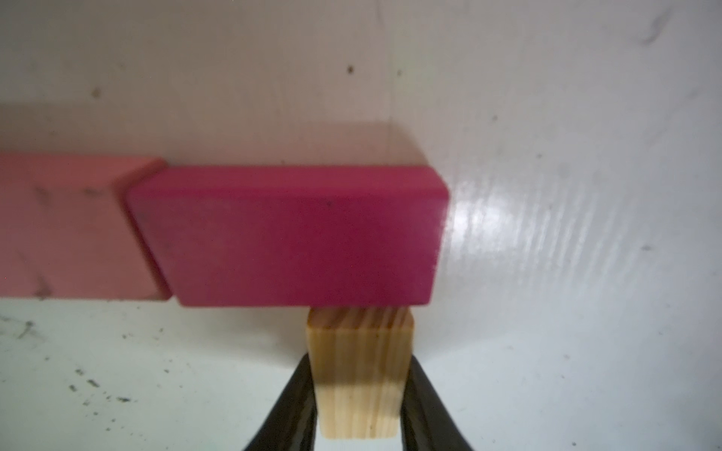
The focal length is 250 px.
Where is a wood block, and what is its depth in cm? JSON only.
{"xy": [359, 340], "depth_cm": 6.7}
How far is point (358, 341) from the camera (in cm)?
6.8
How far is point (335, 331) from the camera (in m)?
0.066
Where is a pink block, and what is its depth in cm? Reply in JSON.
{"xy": [317, 237], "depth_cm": 5.0}
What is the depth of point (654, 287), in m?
0.078
